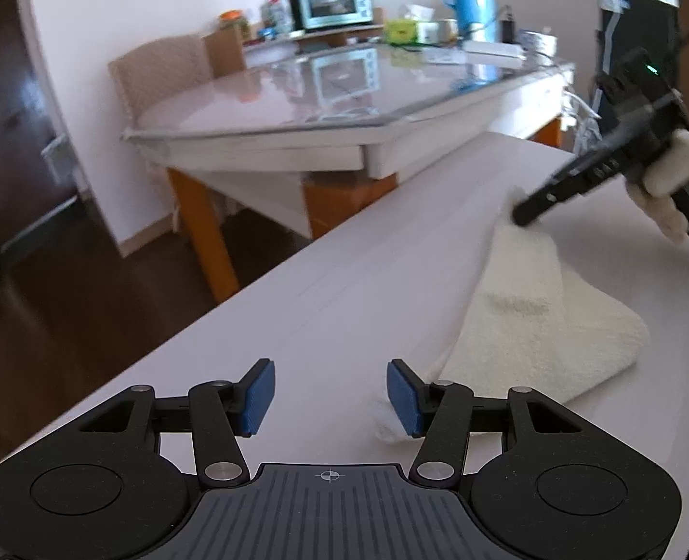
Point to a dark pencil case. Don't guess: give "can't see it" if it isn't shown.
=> can't see it
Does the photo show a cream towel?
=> Yep
